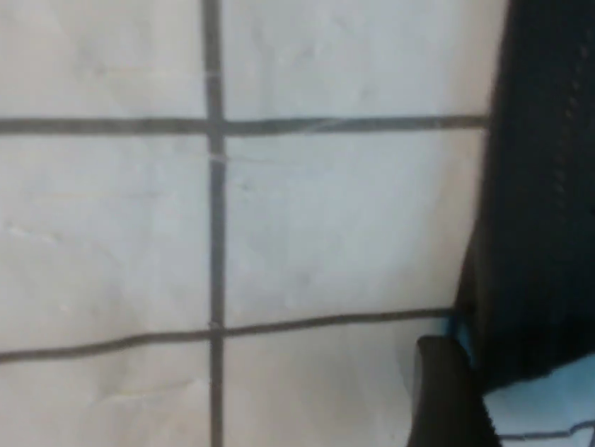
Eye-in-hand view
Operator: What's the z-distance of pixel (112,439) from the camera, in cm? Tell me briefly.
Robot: The estimated depth of pixel (112,439) from the camera is 12.5 centimetres.
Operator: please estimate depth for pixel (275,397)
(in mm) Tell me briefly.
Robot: From where the picture was taken, pixel (275,397) is about 129 millimetres away.
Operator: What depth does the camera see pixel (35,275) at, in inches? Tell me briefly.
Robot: Pixel (35,275) is at a depth of 4.0 inches.
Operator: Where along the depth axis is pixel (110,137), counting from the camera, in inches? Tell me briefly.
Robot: The range from the camera to pixel (110,137) is 3.7 inches.
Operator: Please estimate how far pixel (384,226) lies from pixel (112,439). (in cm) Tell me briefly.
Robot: The 3D distance between pixel (384,226) and pixel (112,439) comes to 6.6 centimetres.
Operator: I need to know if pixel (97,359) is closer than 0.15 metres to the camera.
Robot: yes
